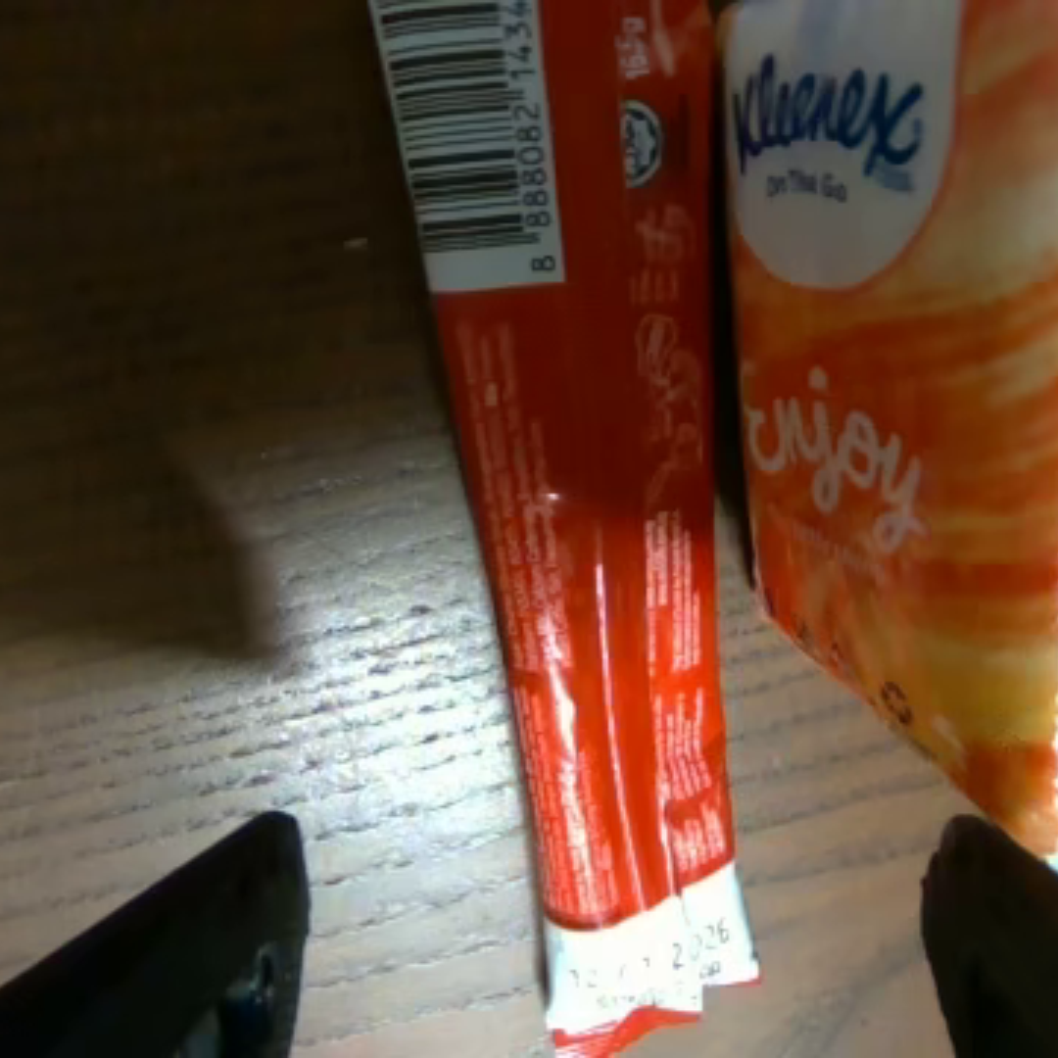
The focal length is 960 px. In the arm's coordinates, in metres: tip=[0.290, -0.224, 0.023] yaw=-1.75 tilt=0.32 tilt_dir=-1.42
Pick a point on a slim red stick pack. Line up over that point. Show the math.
Slim red stick pack: at (553, 104)
Spot straight below the gripper: (548, 751)
Offset right in the picture ≈ 0.001 m
Offset up in the picture ≈ 0.071 m
Picture right, in the arm's axes = (cos(yaw), sin(yaw)) = (cos(-1.75), sin(-1.75)) = (-0.178, -0.984)
Picture up, in the arm's axes = (-sin(yaw), cos(yaw)) = (0.984, -0.178)
Move = offset right × picture right + offset up × picture up = 0.001 × (-0.178, -0.984) + 0.071 × (0.984, -0.178) = (0.070, -0.014) m
Target = tip + move = (0.290, -0.224) + (0.070, -0.014) = (0.360, -0.238) m
Distance to move = √(0.070² + (-0.014)²) = 0.071 m
Already lined up (within 0.02 m)? 0.071 ≥ 0.02, so no
